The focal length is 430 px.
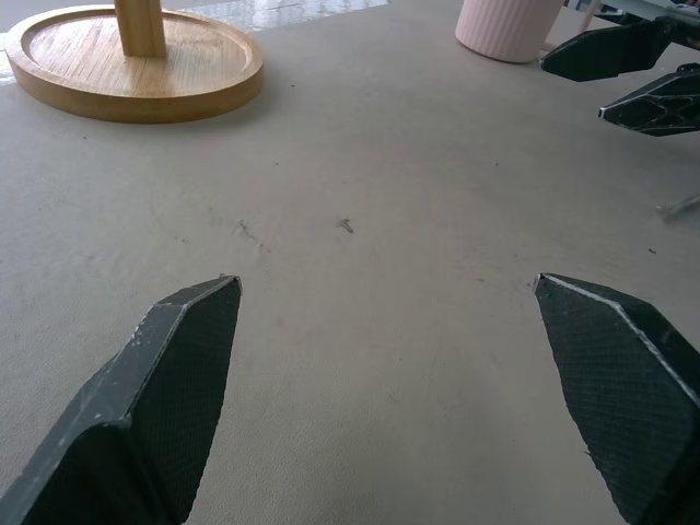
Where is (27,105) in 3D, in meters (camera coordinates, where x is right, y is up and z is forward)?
(-0.151, 0.074, 0.198)

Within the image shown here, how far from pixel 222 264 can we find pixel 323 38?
0.821 feet

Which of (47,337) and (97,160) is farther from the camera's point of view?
(97,160)

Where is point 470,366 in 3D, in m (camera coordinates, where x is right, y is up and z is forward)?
(0.037, -0.032, 0.136)

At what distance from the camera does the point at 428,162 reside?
0.223 meters

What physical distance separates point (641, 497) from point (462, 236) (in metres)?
0.127

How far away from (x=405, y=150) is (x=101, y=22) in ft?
0.643

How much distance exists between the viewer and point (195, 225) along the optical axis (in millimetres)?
160

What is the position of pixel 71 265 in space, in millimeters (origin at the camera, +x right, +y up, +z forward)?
(-90, 0, 137)

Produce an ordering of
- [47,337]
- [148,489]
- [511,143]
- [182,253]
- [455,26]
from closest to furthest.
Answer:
1. [148,489]
2. [47,337]
3. [182,253]
4. [511,143]
5. [455,26]

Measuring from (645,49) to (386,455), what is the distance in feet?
0.909

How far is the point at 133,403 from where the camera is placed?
0.057 m

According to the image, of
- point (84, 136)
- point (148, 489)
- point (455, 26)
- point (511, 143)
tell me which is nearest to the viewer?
point (148, 489)

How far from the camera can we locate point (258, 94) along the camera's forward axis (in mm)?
247

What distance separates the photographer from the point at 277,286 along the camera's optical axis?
0.146 m

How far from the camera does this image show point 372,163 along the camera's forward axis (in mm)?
214

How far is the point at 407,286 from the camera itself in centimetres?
15.7

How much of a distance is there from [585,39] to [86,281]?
281 mm

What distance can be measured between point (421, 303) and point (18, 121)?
7.56 inches

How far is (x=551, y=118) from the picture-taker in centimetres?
29.0

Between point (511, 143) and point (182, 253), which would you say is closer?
point (182, 253)

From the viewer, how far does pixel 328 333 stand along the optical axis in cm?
13.6

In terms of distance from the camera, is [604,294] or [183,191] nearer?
[604,294]
